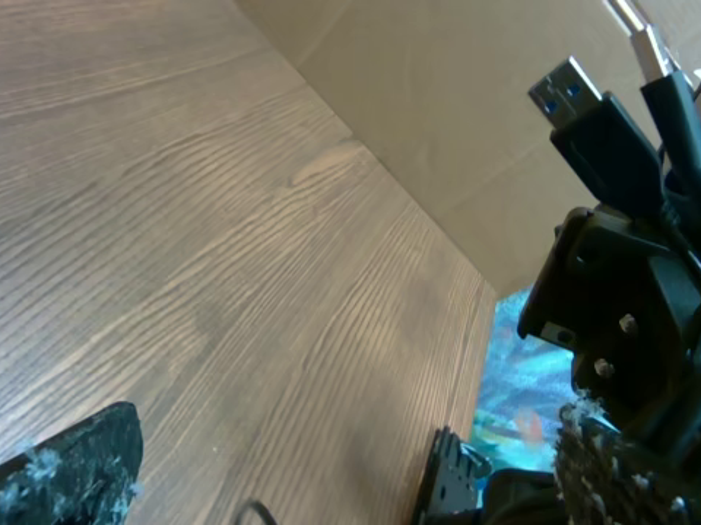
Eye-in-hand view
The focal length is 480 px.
Question: Find the depth of point (500, 391). [inches] No need to be exact. Format: JSON
Answer: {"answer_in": 43}

Question: What's the 3D distance point (101, 48) to point (500, 391), in inches? No need to be exact. Format: JSON
Answer: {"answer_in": 39}

Question: how far away is point (186, 356) from the camera in this shot
[inches] No need to be exact. Format: JSON
Answer: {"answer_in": 17}

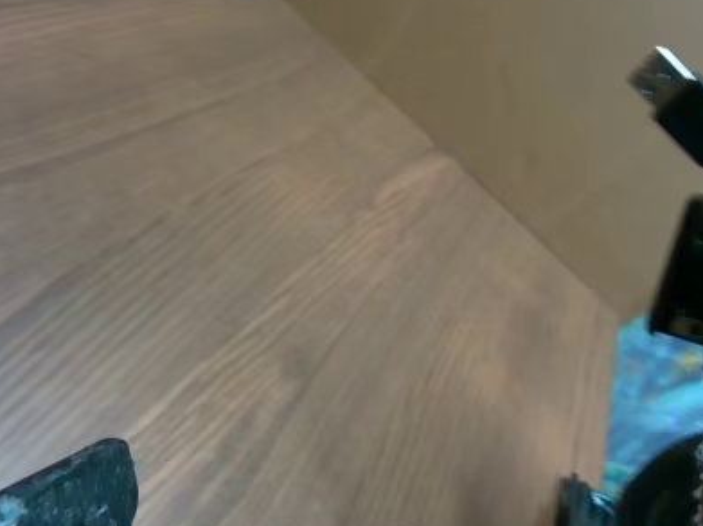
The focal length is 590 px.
Question: Find the depth of point (166, 293). [inches] No need to be exact. Format: JSON
Answer: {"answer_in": 20}

Question: What's the 3D distance point (148, 137) to point (58, 433), in inches? No need to be exact. Format: JSON
Answer: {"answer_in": 12}

Question: how far away is point (9, 210) from the camera in this shot
[inches] No need to be exact. Format: JSON
Answer: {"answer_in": 18}

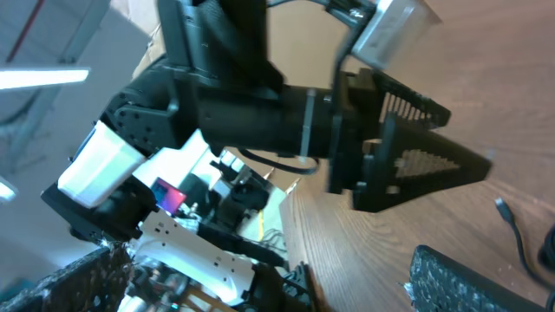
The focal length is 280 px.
Question: Find the depth of point (96, 282). [inches] No need to be exact. Format: JSON
Answer: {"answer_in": 3}

Question: What's the 3D distance point (177, 199) to point (125, 156), in inches? No need to be exact. Format: JSON
Answer: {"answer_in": 99}

Question: how far away is point (521, 18) from the camera in this shot
[inches] No need to be exact. Format: JSON
Answer: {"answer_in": 22}

